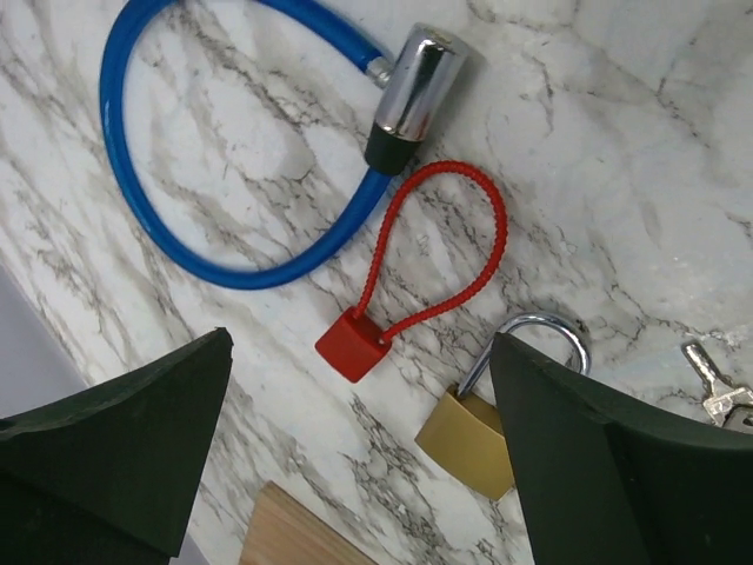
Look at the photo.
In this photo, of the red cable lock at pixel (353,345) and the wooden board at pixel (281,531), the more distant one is the wooden board.
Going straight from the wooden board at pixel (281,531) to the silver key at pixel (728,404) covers 33.1 cm.
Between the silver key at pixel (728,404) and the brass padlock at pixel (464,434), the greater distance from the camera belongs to the brass padlock.
